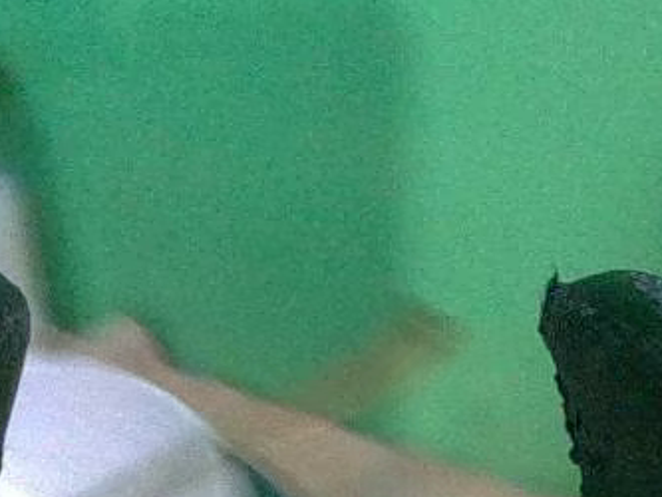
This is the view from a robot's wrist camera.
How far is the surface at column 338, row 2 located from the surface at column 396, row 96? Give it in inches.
1.2 inches

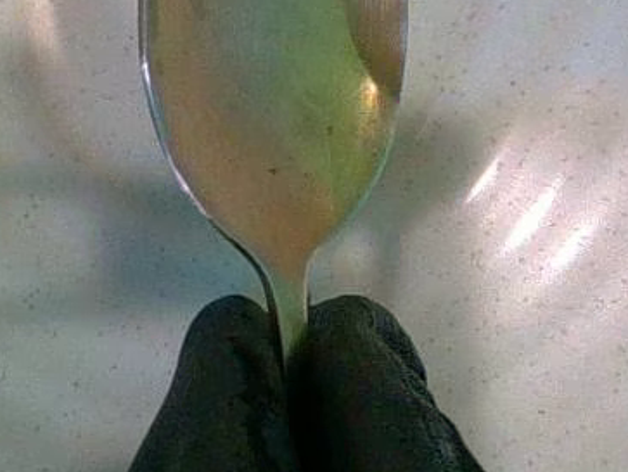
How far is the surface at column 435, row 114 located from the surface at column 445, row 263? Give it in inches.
1.0 inches

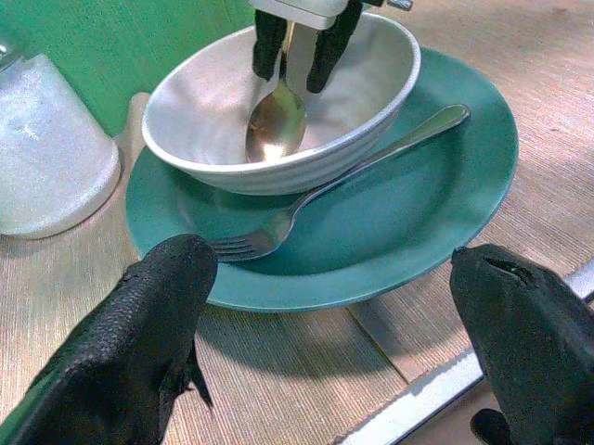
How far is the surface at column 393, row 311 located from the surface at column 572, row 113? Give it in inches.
6.4 inches

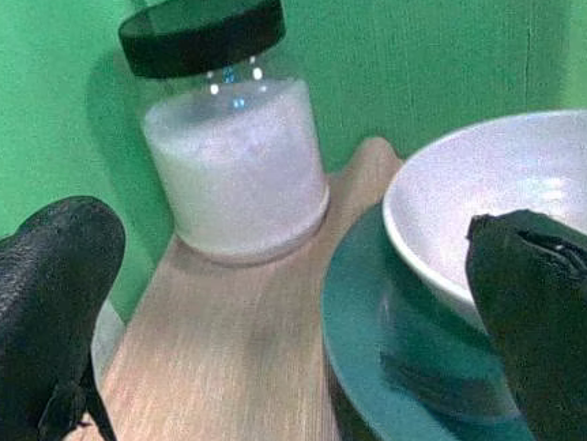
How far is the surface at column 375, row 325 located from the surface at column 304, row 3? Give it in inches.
8.4 inches

